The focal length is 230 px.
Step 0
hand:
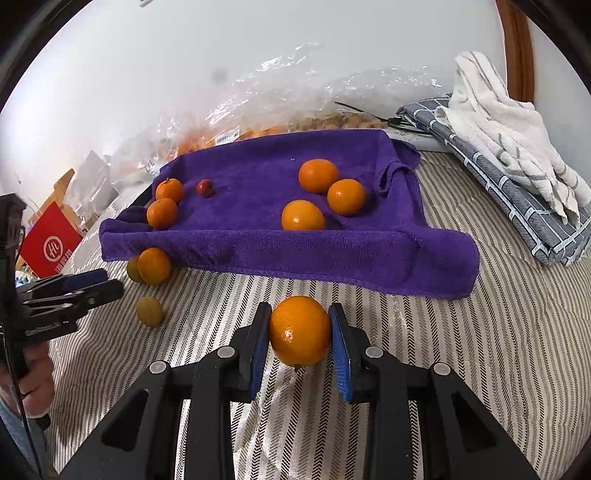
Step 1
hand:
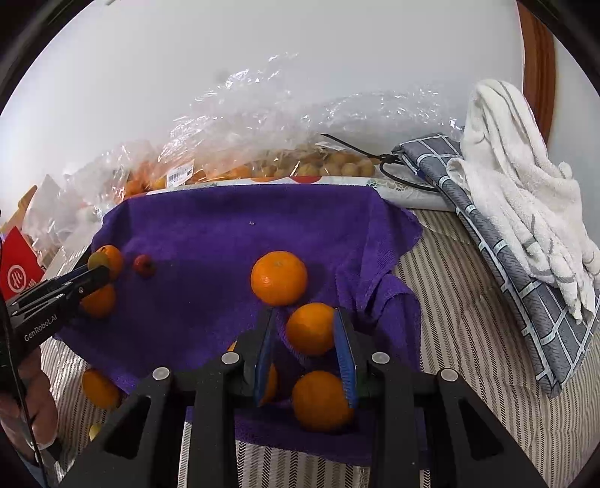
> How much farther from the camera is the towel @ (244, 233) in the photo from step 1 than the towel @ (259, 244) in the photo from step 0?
7.3 centimetres
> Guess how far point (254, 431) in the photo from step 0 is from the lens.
9.3 centimetres
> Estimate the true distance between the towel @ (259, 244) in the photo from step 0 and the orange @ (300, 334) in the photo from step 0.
7.4 centimetres
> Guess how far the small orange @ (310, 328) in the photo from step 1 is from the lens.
12.4 centimetres
